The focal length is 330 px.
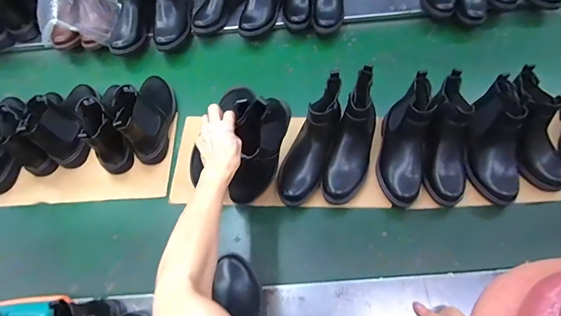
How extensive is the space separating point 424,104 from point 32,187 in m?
0.968

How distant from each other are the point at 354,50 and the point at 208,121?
625mm

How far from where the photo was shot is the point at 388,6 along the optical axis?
102.7 cm

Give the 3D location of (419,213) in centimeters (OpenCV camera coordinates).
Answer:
(31.5, 12.5, 74.1)

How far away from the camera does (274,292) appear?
25.62 inches

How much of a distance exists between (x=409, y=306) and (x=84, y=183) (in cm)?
79.8

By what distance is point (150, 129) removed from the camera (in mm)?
805

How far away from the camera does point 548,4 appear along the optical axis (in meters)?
0.959

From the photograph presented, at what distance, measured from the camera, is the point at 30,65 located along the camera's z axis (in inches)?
42.88

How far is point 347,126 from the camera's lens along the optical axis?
72.3 cm

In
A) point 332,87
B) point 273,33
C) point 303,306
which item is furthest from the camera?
point 273,33

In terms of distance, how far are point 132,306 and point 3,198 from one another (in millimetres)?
479

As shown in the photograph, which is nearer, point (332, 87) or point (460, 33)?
point (332, 87)

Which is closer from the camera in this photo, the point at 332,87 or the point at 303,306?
the point at 303,306

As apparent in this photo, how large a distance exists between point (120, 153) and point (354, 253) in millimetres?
593

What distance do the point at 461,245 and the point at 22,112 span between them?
105.1 cm

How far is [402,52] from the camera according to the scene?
1.003m

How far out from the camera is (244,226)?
76.6 centimetres

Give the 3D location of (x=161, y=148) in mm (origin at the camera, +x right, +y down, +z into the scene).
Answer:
(-299, -23, 817)

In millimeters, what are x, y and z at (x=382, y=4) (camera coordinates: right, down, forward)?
(325, -489, 1039)

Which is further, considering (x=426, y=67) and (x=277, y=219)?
(x=426, y=67)

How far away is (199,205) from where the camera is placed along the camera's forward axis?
0.457 metres

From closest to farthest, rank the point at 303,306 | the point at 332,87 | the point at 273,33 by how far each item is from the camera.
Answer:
the point at 303,306 → the point at 332,87 → the point at 273,33
